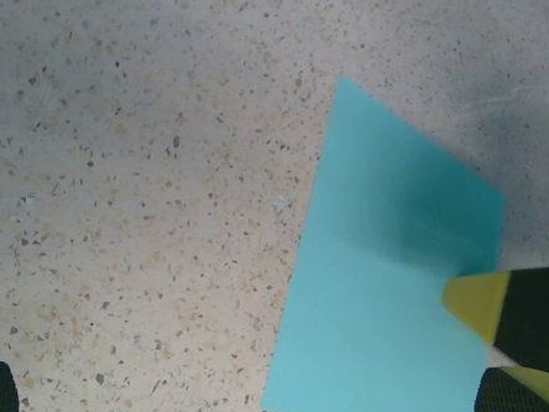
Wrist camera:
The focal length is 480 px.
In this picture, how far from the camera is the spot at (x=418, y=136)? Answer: 0.329 metres.
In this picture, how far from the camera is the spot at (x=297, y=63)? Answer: 0.267 metres.
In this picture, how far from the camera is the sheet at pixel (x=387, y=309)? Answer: 0.294 metres.
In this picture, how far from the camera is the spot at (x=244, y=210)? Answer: 0.236 metres.
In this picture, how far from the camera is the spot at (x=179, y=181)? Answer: 0.215 metres.
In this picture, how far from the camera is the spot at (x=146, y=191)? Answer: 0.205 metres.
